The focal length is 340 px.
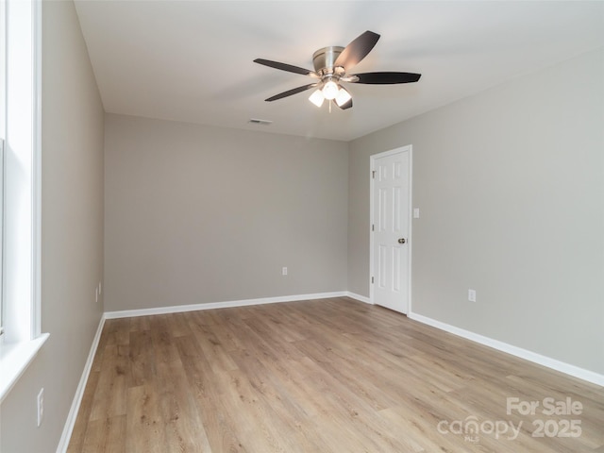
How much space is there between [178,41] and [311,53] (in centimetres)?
99

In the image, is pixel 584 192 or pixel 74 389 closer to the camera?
pixel 74 389

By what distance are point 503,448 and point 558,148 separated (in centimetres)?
229

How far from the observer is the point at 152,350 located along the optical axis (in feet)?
10.1

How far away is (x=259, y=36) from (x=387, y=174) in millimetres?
2759

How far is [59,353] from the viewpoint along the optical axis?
1.69 metres

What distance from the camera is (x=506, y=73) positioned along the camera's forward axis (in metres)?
2.95

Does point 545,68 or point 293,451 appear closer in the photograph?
point 293,451

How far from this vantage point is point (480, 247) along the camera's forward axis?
336cm

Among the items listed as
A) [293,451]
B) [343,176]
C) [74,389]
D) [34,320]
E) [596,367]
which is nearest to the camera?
[34,320]

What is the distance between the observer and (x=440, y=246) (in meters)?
3.81

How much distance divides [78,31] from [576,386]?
4225 millimetres

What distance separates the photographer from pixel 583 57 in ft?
8.46

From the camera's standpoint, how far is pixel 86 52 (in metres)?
2.53

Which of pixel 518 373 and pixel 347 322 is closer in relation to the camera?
pixel 518 373

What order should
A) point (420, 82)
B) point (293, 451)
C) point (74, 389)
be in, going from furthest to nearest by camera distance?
point (420, 82) > point (74, 389) > point (293, 451)

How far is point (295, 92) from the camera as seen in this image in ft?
8.53

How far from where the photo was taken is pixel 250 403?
2.20 m

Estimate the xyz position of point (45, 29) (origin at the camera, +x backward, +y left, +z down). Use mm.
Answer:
(-1421, 1078, -828)

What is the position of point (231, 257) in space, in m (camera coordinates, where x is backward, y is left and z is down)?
(-4.74, 0.99, 0.43)

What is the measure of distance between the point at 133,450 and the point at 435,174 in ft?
12.0

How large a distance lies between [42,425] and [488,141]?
3.82 metres

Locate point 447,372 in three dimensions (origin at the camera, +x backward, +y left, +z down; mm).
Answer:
(-2664, -1150, 1150)
